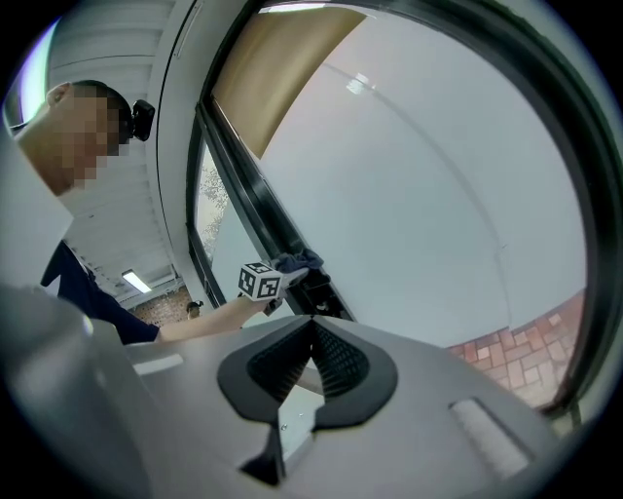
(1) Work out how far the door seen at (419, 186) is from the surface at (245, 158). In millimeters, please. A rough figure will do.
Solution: Straight-line distance, the door seen at (419, 186) to the surface at (245, 158): 605 millimeters.
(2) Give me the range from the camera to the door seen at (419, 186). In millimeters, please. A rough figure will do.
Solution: Along the camera's viewing axis, the door seen at (419, 186) is 234 millimeters out.
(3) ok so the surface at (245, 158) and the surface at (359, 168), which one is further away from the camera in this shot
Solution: Looking at the surface at (245, 158) and the surface at (359, 168), the one further back is the surface at (245, 158).
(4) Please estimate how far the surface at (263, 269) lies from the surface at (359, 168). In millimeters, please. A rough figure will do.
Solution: Going straight from the surface at (263, 269) to the surface at (359, 168) covers 315 millimeters.
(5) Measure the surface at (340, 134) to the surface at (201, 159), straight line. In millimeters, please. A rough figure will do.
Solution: In the real scene, the surface at (340, 134) and the surface at (201, 159) are separated by 1373 millimeters, point to point.
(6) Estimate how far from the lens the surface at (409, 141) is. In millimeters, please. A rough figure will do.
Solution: The surface at (409, 141) appears at a camera distance of 216 millimeters.
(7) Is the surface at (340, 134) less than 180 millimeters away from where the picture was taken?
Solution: no
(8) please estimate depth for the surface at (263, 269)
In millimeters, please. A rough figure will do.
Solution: The surface at (263, 269) appears at a camera distance of 325 millimeters.
